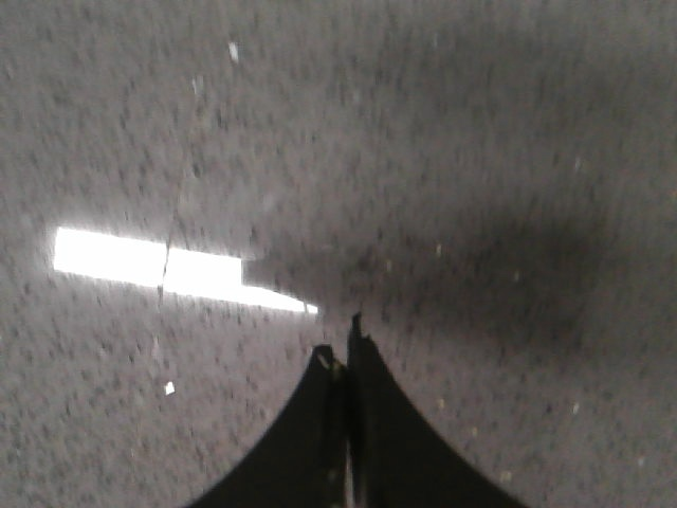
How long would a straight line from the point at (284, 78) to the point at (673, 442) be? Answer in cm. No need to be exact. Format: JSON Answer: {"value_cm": 23}
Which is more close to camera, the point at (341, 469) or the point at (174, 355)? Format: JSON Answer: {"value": "point at (341, 469)"}
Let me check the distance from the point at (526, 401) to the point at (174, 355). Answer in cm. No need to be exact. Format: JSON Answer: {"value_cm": 15}
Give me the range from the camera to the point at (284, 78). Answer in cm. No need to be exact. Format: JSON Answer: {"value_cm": 22}
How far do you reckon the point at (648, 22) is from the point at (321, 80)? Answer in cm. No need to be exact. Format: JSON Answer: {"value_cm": 14}
